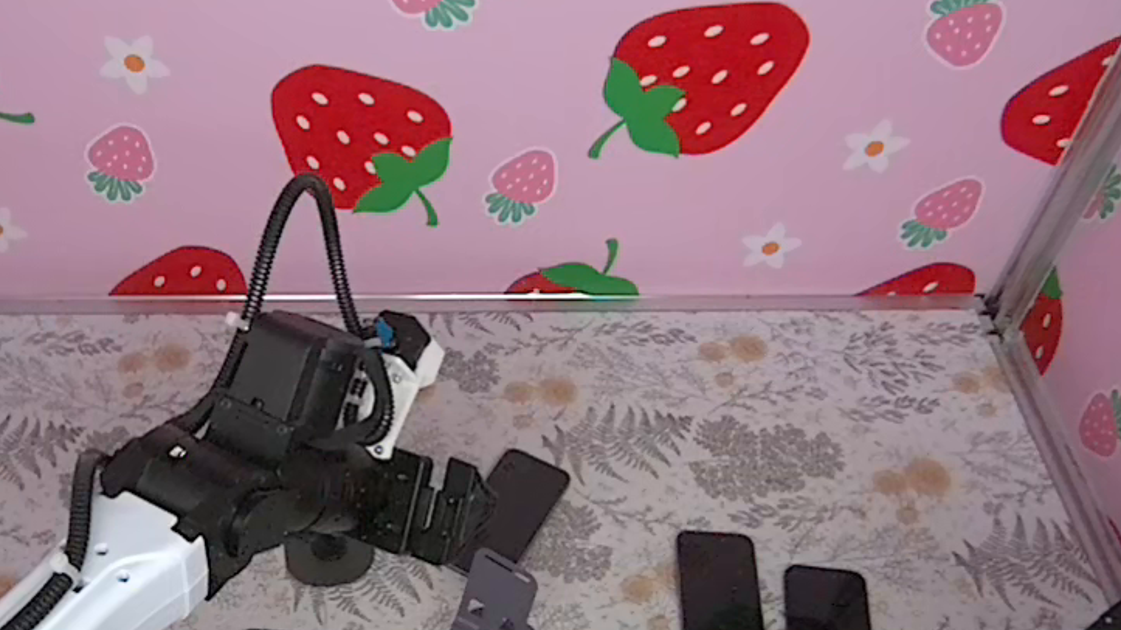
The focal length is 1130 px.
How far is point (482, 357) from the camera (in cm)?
119.3
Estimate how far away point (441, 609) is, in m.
1.004
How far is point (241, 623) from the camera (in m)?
0.987
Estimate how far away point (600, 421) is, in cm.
114.0
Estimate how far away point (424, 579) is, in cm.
102.0
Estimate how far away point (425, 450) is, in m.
1.114
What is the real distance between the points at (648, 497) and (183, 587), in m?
0.626
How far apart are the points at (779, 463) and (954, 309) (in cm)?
34.4
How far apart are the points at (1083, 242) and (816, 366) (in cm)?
29.2
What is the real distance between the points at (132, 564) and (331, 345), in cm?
16.9
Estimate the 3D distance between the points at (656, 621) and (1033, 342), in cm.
59.4
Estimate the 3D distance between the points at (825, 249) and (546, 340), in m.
0.321
